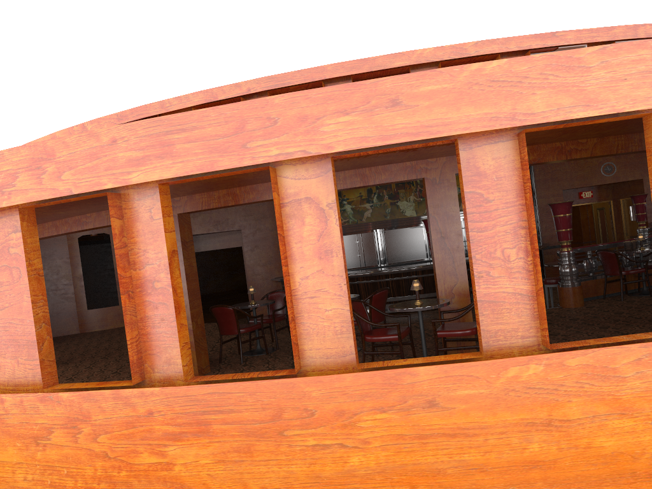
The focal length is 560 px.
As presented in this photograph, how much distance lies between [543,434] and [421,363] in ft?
2.91

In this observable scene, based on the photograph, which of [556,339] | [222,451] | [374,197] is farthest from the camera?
[374,197]

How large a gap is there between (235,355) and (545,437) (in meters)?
5.29

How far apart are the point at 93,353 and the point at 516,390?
8.50 metres

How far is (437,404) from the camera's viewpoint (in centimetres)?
369

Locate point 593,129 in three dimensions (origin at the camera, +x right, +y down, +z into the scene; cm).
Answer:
(262, -121, 555)

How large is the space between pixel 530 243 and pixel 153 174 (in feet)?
8.67

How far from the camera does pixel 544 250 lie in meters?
15.8

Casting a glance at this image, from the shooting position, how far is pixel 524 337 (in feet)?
12.6

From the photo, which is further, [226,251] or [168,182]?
[226,251]

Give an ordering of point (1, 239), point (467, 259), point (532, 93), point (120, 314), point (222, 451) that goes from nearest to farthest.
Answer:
point (532, 93) < point (222, 451) < point (1, 239) < point (467, 259) < point (120, 314)

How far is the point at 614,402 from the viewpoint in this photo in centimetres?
361

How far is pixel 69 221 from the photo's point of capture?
7851mm

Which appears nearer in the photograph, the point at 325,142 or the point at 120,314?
the point at 325,142

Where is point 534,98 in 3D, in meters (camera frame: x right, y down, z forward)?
(1.32, -0.98, 3.58)

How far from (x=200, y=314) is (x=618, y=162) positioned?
12.8 metres

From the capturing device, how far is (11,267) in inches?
184

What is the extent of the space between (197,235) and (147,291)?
11581 millimetres

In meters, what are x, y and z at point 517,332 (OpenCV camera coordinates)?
(1.30, 0.55, 3.84)

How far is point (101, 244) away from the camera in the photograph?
23912 millimetres

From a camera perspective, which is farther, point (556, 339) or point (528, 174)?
point (556, 339)

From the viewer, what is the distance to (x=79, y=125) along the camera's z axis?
7.71 m

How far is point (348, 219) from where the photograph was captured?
1573 centimetres
